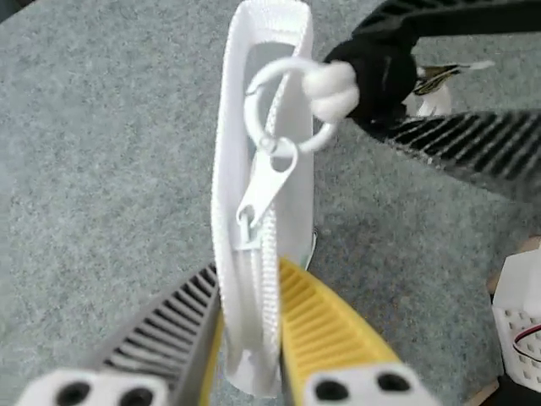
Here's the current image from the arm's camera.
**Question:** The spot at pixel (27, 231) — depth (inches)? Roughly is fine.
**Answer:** Maybe 14 inches.

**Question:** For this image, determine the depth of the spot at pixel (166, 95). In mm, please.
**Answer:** 369 millimeters or so.

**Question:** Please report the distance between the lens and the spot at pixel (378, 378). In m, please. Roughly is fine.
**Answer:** 0.07 meters.

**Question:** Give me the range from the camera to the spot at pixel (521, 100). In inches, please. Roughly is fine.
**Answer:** Somewhere near 13 inches.

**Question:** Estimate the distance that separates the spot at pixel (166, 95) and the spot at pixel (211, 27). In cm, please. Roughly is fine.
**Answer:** 8 centimeters

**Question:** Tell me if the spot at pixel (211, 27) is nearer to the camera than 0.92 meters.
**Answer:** yes

